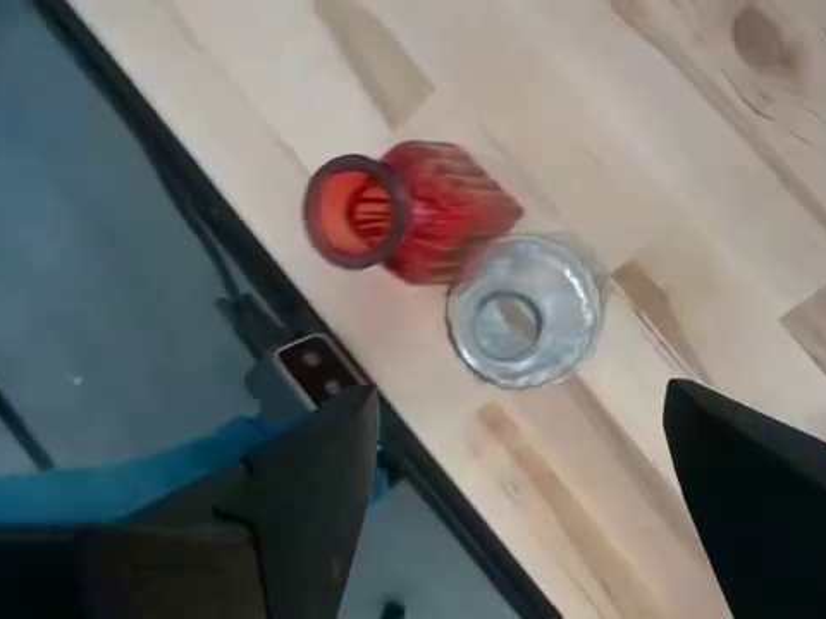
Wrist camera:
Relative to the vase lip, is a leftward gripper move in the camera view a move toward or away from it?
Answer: toward
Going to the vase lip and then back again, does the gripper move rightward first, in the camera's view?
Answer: no
